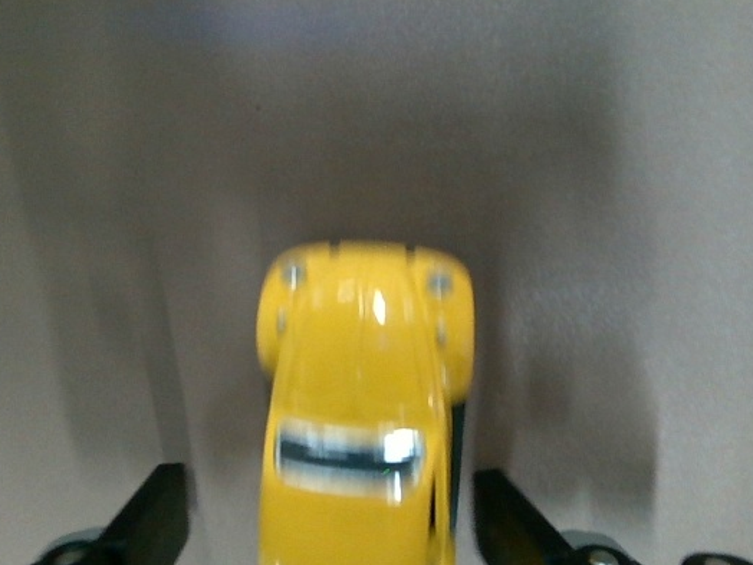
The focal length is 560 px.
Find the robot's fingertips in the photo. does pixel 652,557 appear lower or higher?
lower

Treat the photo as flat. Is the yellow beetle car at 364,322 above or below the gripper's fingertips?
above

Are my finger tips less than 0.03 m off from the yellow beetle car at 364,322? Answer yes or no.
no

